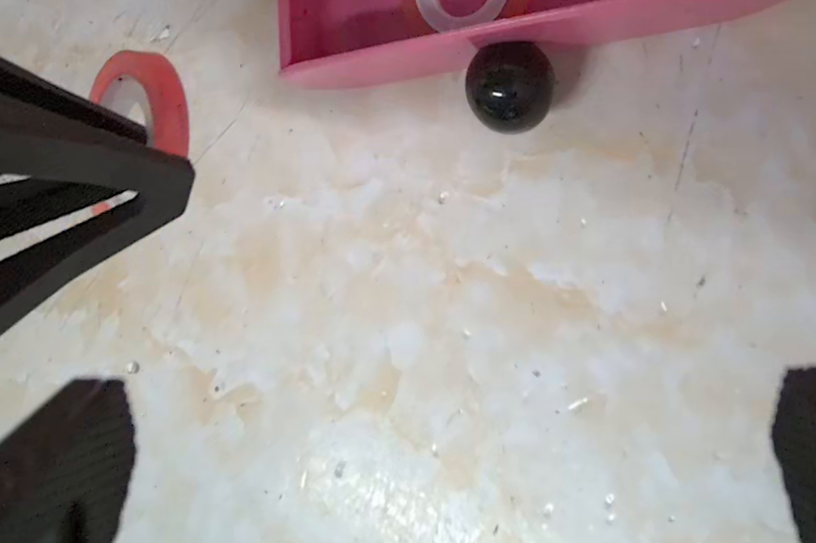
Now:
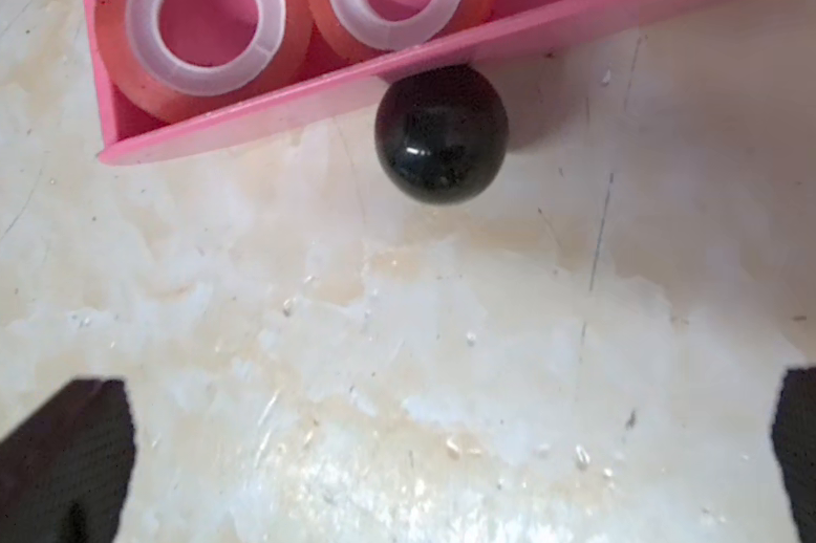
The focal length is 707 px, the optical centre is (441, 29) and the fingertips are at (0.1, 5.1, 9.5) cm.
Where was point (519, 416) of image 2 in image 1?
[617, 278]
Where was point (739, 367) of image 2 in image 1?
[783, 246]
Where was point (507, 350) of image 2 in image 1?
[610, 231]
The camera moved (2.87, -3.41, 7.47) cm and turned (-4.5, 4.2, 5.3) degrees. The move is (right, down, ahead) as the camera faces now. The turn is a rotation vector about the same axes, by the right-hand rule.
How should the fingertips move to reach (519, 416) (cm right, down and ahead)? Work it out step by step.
In image 1: (617, 278)
Lens distortion: small
With the camera's turn undone = (617, 278) rotated by (4.5, -4.2, -5.3) degrees = (578, 200)
Parallax in y = 200 - 416 = -216 px
Pixels from centre = 200 - 29 = 171 px
Depth = (focal length * move down - pixels from centre * move ahead) / parallax = (707 * (-3.41) - 171 * 7.47) / (-216) = (-2410.87 - 1277.37) / (-216) = -3688.24 / (-216) = 17.1 cm
Right of the camera ≈ 1.9 cm
Down from the camera ≈ 8.8 cm
Offset = (right, down, depth) - fingertips = (1.9, 8.8, 17.1) - (0.1, 5.1, 9.5) = (1.8, 3.7, 7.6) cm
Would the fingertips close on that exact spot? no
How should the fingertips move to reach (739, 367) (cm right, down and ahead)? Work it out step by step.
In image 1: (783, 246)
Lens distortion: small
With the camera's turn undone = (783, 246) rotated by (4.5, -4.2, -5.3) degrees = (730, 152)
Parallax in y = 152 - 367 = -215 px
Pixels from centre = 152 - 29 = 123 px
Depth = (focal length * move down - pixels from centre * move ahead) / parallax = (707 * (-3.41) - 123 * 7.47) / (-215) = (-2410.87 - 918.81) / (-215) = -3329.68 / (-215) = 15.5 cm
Right of the camera ≈ 6.6 cm
Down from the camera ≈ 6.9 cm
Offset = (right, down, depth) - fingertips = (6.6, 6.9, 15.5) - (0.1, 5.1, 9.5) = (6.5, 1.8, 6.0) cm
Would the fingertips close on that exact spot? no
